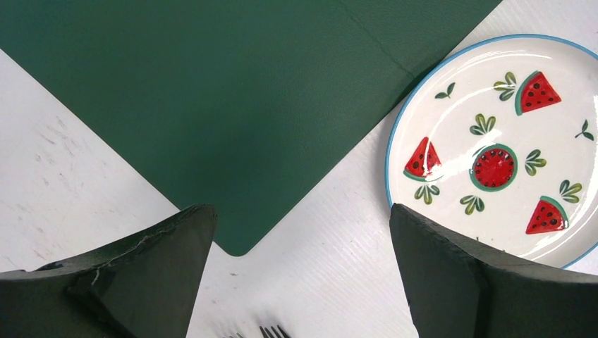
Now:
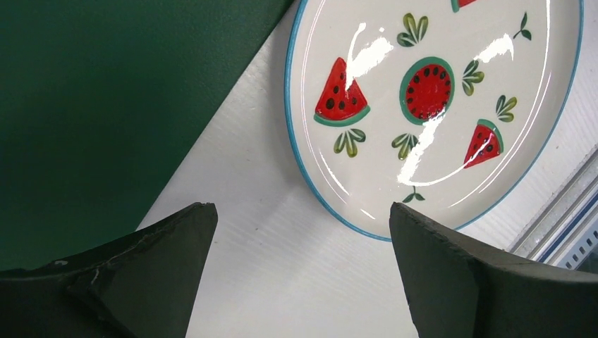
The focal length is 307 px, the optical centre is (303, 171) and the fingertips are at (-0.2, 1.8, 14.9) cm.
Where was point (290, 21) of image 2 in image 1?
[396, 112]
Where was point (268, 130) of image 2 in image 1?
[371, 175]
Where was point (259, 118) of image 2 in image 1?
[368, 167]
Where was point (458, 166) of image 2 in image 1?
[520, 230]
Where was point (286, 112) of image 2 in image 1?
[385, 165]
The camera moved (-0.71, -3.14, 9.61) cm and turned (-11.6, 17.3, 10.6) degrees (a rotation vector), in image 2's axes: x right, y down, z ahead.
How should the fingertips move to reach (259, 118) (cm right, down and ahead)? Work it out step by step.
Same point in image 1: (368, 167)
Lens distortion: small
With the camera's turn undone = (368, 167) rotated by (11.6, -17.3, -10.6) degrees = (267, 101)
Disparity in y = 101 - 118 = -17 px
Pixels from centre = 101 - 171 = -70 px
Depth = (focal length * move down - pixels from centre * move ahead) / disparity = (307 * (-3.14) - (-70) * 9.61) / (-17) = (-963.98 - (-672.7)) / (-17) = -291.28 / (-17) = 17.1 cm
Right of the camera = (x - centre x) * depth / focal length = (259 - 303) * 17.1 / 307 = -2.5 cm
Down from the camera = (y - centre y) * depth / focal length = (118 - 171) * 17.1 / 307 = -3.0 cm
Offset = (right, down, depth) - fingertips = (-2.5, -3.0, 17.1) - (-0.2, 1.8, 14.9) = (-2.3, -4.8, 2.2) cm
Between the fingers? no
